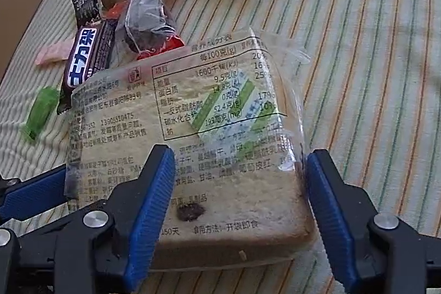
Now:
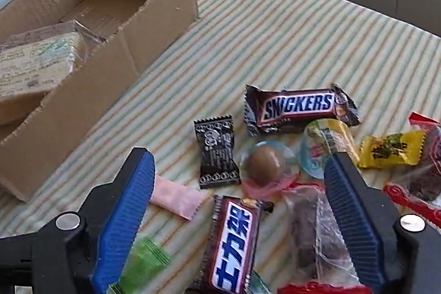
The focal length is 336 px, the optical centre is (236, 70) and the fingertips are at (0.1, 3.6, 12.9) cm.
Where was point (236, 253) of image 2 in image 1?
[83, 57]
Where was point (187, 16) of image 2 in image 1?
out of view
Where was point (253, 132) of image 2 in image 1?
out of view
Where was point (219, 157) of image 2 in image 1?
[86, 10]
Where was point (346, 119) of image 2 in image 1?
out of view
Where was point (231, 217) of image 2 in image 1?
[82, 36]
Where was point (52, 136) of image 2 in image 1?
out of view
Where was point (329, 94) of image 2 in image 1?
out of view
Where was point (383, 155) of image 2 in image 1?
out of view
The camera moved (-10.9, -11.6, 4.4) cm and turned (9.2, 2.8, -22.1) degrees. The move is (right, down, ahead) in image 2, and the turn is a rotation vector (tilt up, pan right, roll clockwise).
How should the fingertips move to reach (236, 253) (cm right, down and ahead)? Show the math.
In image 1: (83, 57)
Lens distortion: too large to triangulate
Depth by eye ≈ 16.4 cm
Right of the camera ≈ 0.0 cm
Down from the camera ≈ 10.0 cm
From the fingertips = (right, down, depth) − fingertips = (0.0, 10.0, 16.4) − (0.1, 3.6, 12.9) = (-0.1, 6.4, 3.5) cm
Between the fingers? no
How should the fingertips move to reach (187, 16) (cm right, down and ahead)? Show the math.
In image 1: out of view, so can't triangulate
Depth by eye ≈ 32.3 cm
Right of the camera = (x − centre x) × depth / focal length = (187 − 236) × 32.3 / 336 = -4.7 cm
Down from the camera = (y − centre y) × depth / focal length = (16 − 70) × 32.3 / 336 = -5.2 cm
From the fingertips = (right, down, depth) − fingertips = (-4.7, -5.2, 32.3) − (0.1, 3.6, 12.9) = (-4.8, -8.8, 19.4) cm
Between the fingers? no
